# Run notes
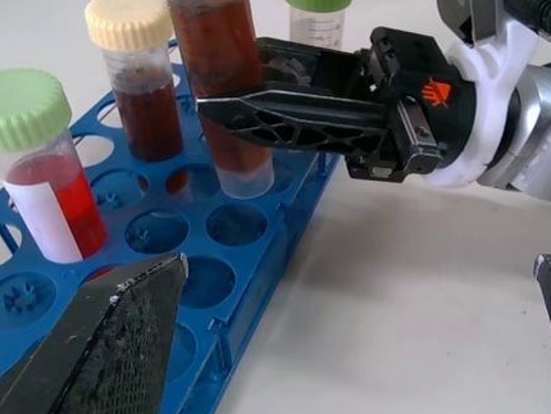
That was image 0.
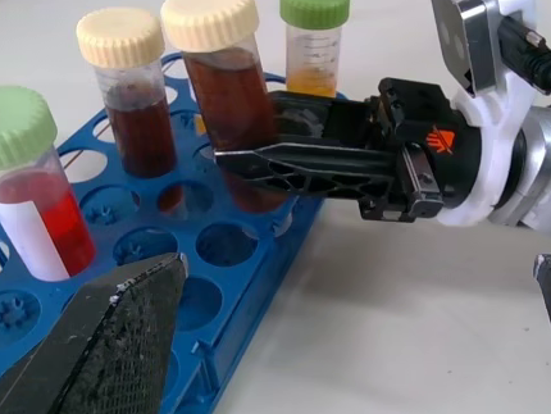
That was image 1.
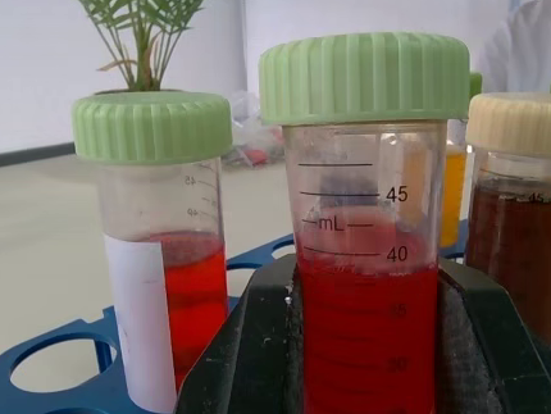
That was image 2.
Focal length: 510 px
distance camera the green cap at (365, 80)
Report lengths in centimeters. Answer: 6.8 cm
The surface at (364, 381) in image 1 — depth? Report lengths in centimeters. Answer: 23.3 cm
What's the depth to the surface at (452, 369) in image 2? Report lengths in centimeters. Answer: 7.5 cm
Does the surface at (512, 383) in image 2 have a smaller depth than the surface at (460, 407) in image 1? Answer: Yes
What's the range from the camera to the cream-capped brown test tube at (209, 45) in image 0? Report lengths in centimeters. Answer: 19.4 cm
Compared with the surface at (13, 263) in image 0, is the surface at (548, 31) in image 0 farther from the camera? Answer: No
